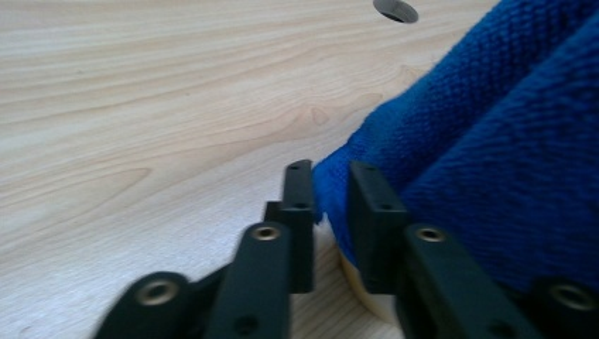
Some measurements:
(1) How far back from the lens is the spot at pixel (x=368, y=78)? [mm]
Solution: 236
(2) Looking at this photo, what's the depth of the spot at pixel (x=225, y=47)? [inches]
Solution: 8.7
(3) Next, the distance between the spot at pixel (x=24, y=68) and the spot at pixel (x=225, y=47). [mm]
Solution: 117
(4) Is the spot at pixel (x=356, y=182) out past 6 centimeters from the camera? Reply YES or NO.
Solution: YES.
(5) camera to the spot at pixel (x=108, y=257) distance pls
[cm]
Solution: 12.6
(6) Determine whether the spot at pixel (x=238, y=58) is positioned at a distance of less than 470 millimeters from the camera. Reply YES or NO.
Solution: YES.
